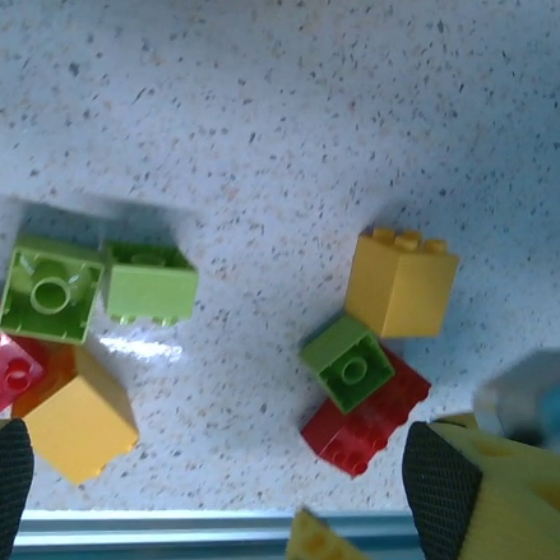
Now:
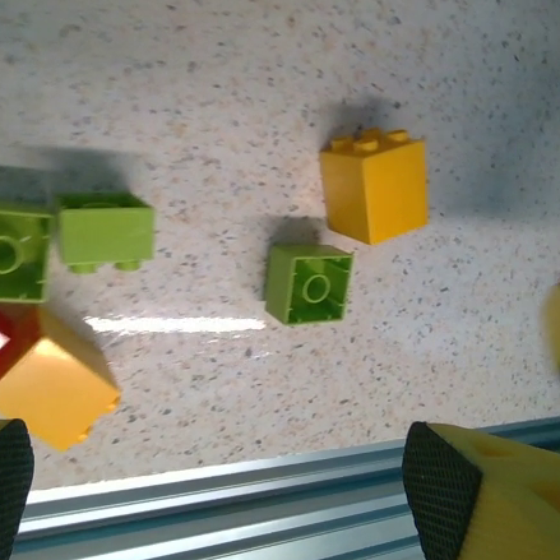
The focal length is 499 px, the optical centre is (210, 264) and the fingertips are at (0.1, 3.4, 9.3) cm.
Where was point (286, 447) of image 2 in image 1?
[285, 502]
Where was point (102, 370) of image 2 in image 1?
[124, 409]
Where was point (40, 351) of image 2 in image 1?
[71, 387]
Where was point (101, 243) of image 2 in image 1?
[144, 298]
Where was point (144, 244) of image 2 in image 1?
[184, 305]
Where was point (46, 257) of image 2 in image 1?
[91, 301]
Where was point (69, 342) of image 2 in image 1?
[98, 380]
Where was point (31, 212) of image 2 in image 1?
[84, 259]
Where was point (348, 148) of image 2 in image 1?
[389, 240]
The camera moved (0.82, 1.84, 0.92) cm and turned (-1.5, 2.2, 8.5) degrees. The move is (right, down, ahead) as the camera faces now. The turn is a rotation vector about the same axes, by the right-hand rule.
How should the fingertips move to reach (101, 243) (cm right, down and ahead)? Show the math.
In image 1: (144, 298)
Lens distortion: small
Corrected for the turn = (144, 298) rotated by (1.5, -2.2, -8.5) degrees = (129, 296)
Shift in y = 296 - 243 = 53 px
Pixels from centre = 296 - 264 = 32 px
Depth = (focal length * move down - pixels from centre * move ahead) / shift = (499 * 1.84 - 32 * 0.92) / 53 = (918.16 - 29.44) / 53 = 888.72 / 53 = 16.8 cm
Right of the camera = (x - centre x) * depth / focal length = (101 - 210) * 16.8 / 499 = -3.7 cm
Down from the camera = (y - centre y) * depth / focal length = (243 - 264) * 16.8 / 499 = -0.7 cm
Offset = (right, down, depth) - fingertips = (-3.7, -0.7, 16.8) - (0.1, 3.4, 9.3) = (-3.8, -4.1, 7.5) cm
Between the fingers? no
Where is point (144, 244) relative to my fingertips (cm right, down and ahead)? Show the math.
In image 1: (184, 305)
Lens distortion: small
Corrected for the turn = (184, 305) rotated by (1.5, -2.2, -8.5) degrees = (170, 297)
Shift in y = 297 - 244 = 53 px
Pixels from centre = 297 - 264 = 33 px
Depth = (focal length * move down - pixels from centre * move ahead) / shift = (499 * 1.84 - 33 * 0.92) / 53 = (918.16 - 30.36) / 53 = 887.8 / 53 = 16.8 cm
Right of the camera = (x - centre x) * depth / focal length = (144 - 210) * 16.8 / 499 = -2.2 cm
Down from the camera = (y - centre y) * depth / focal length = (244 - 264) * 16.8 / 499 = -0.7 cm
Offset = (right, down, depth) - fingertips = (-2.2, -0.7, 16.8) - (0.1, 3.4, 9.3) = (-2.3, -4.1, 7.5) cm
Between the fingers? no
